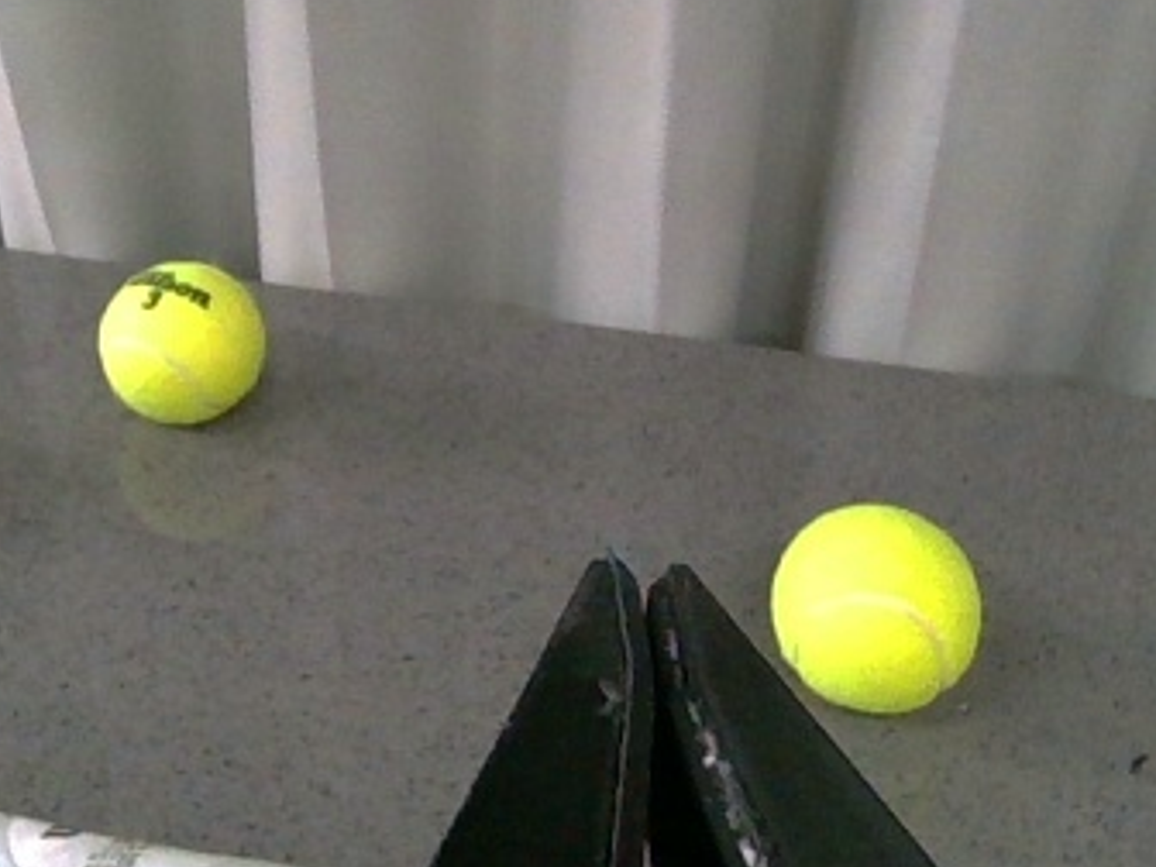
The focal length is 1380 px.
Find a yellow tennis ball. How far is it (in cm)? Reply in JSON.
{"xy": [875, 593], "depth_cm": 43.2}
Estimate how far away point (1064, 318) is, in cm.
65.7
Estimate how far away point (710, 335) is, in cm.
67.5
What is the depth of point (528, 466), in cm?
58.0
